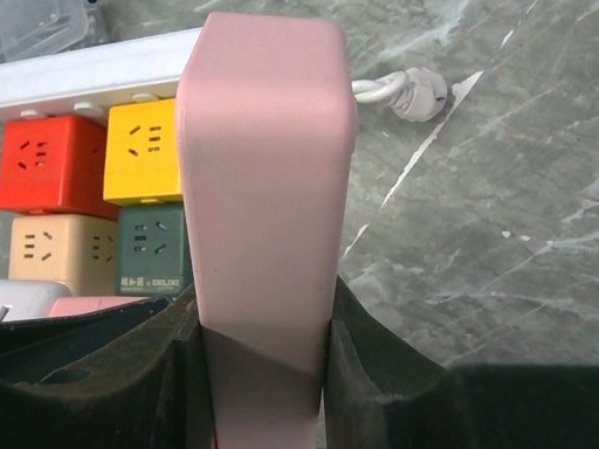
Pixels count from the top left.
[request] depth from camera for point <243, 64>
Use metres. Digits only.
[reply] 0.079
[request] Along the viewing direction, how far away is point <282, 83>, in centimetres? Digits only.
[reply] 7.7
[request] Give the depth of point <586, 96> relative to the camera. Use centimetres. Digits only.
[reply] 28.9
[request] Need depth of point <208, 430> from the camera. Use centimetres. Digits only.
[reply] 12.5
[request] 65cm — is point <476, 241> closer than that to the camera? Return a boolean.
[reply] true
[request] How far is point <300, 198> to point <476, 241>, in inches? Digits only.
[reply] 9.6
